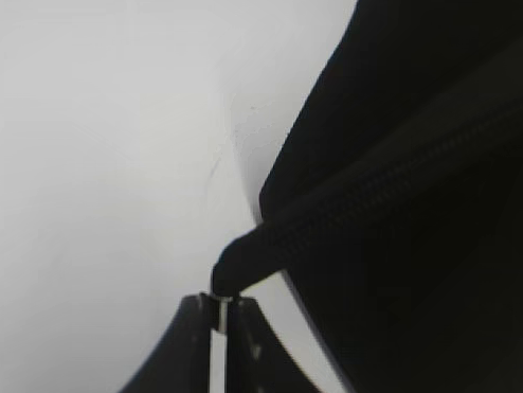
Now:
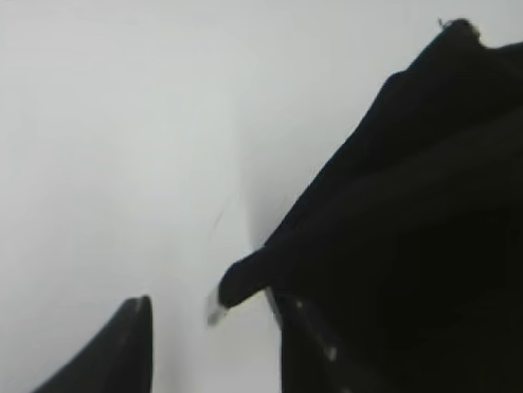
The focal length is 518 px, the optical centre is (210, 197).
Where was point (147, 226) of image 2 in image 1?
[142, 176]
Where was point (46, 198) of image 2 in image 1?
[36, 154]
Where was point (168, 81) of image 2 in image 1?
[157, 31]
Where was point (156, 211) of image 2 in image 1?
[150, 161]
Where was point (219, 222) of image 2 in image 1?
[217, 169]
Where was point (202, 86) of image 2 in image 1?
[193, 34]
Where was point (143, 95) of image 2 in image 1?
[132, 47]
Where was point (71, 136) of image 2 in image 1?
[59, 91]
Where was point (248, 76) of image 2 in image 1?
[240, 22]
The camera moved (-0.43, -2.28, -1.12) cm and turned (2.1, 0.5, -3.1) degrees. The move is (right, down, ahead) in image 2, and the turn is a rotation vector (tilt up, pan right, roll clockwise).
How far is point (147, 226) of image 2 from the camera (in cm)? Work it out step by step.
In image 1: (142, 176)
Lens distortion: small
With the camera's turn undone = (142, 176) rotated by (-2.1, -0.5, 3.1) degrees = (138, 191)
Shift in y = 191 - 226 = -35 px
Pixels from centre = 191 - 197 = -6 px
Depth = (focal length · move down - pixels from centre · move ahead) / shift = (518 · (-2.28) - (-6) · (-1.12)) / (-35) = (-1181.04 - 6.72) / (-35) = -1187.76 / (-35) = 33.9 cm
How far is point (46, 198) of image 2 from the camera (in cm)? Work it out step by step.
In image 1: (36, 154)
Lens distortion: small
With the camera's turn undone = (36, 154) rotated by (-2.1, -0.5, 3.1) degrees = (34, 163)
Shift in y = 163 - 198 = -35 px
Pixels from centre = 163 - 197 = -34 px
Depth = (focal length · move down - pixels from centre · move ahead) / shift = (518 · (-2.28) - (-34) · (-1.12)) / (-35) = (-1181.04 - 38.08) / (-35) = -1219.12 / (-35) = 34.8 cm
